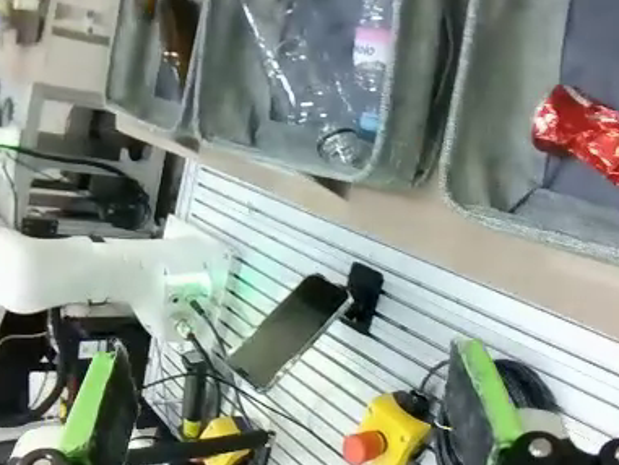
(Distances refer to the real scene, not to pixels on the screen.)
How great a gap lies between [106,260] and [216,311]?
0.207 metres

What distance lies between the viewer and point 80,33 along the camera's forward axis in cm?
213.1

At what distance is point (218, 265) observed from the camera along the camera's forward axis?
100.1 centimetres

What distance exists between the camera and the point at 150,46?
0.912 meters

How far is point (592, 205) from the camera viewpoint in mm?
395

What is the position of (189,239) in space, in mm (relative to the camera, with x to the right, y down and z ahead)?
(-213, 14, 1036)

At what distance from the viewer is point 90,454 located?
106mm

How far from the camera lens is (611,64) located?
384 mm

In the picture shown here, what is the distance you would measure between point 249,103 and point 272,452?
53.5 centimetres

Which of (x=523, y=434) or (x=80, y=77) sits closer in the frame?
(x=523, y=434)

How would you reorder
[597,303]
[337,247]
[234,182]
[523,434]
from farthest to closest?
[234,182] → [337,247] → [597,303] → [523,434]

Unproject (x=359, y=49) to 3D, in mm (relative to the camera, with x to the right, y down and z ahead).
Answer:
(46, -163, 511)

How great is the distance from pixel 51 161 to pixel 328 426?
6.076ft

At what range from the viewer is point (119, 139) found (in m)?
2.404

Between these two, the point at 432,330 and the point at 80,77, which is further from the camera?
the point at 80,77

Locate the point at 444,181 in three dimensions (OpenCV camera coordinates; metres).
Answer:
(0.093, -0.035, 0.401)

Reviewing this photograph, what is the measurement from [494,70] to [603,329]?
20.9 centimetres

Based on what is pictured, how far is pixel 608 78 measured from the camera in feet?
1.265

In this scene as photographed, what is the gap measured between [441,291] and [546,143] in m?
0.323

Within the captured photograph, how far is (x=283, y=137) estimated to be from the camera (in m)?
0.664

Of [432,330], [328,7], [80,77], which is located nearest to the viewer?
[328,7]

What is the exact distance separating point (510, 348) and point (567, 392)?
0.267ft

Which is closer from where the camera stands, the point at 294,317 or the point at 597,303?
the point at 597,303
